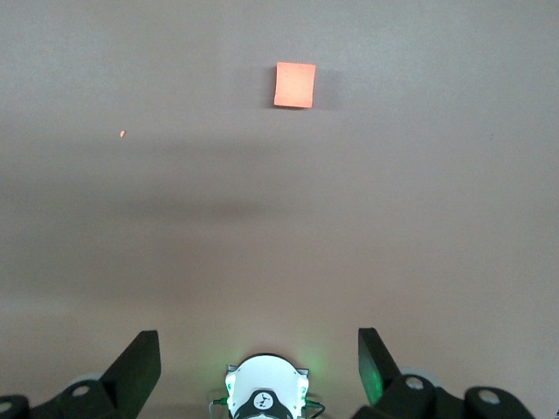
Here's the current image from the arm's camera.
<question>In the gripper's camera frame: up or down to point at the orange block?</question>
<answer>The gripper, to aim squarely at the orange block, must move in the image up.</answer>
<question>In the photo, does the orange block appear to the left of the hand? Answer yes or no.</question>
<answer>No</answer>
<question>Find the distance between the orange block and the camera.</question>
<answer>The camera is separated from the orange block by 52.1cm.</answer>
